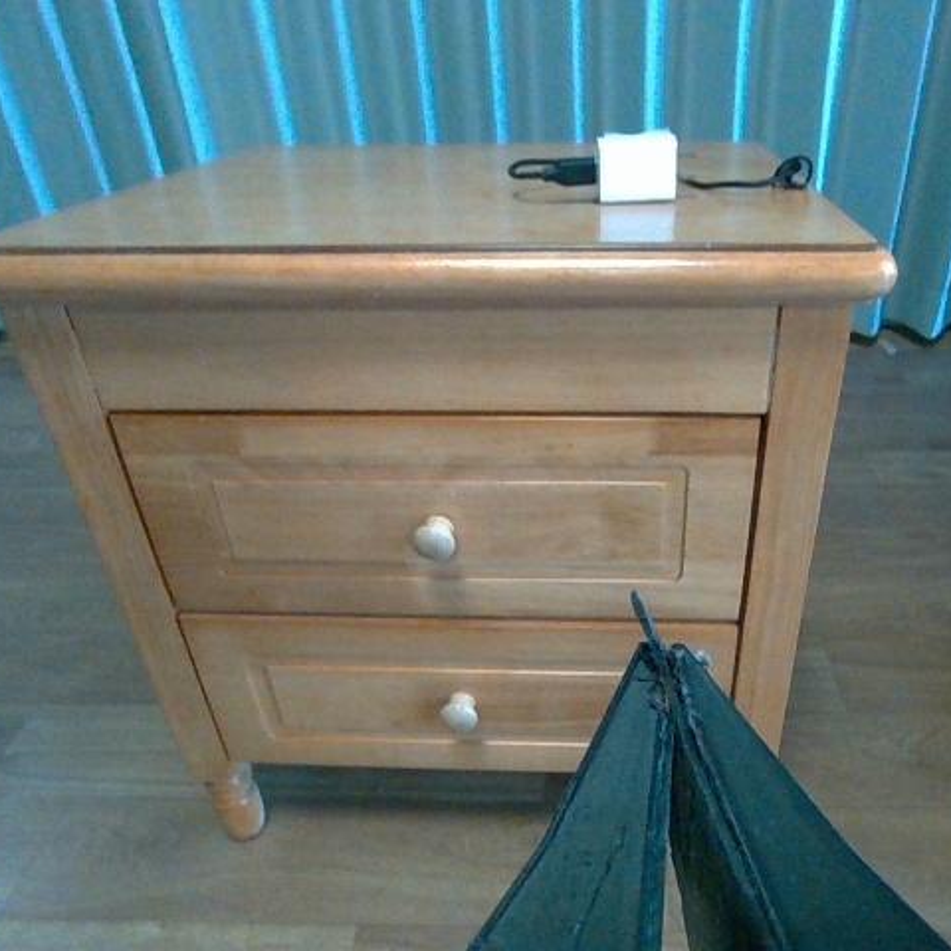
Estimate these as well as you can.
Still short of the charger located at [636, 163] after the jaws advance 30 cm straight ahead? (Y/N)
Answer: Y
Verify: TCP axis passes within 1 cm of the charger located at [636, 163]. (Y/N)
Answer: N
